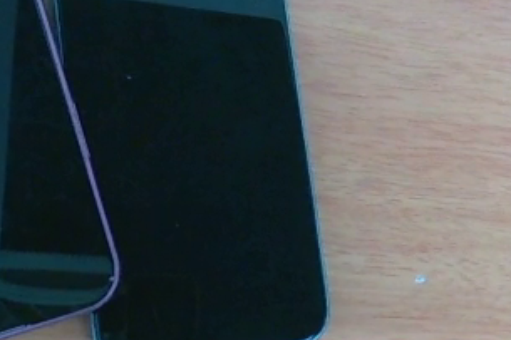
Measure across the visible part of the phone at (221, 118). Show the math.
True size ≈ 6.6 cm
Edge pixels: (85, 134), (300, 110)
Apparent size = √((300 - 85)² + (134 - 110)²) = 216 px
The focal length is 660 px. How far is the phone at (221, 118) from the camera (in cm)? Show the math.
Depth = focal length × true size / apparent size = 660 × 6.6 / 216 = 20.2 cm
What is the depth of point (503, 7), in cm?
24.0
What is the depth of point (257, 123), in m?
0.20
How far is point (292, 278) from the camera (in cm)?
20.1
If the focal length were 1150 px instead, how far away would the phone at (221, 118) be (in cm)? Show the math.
Depth = focal length × true size / apparent size = 1150 × 6.6 / 216 = 35.1 cm
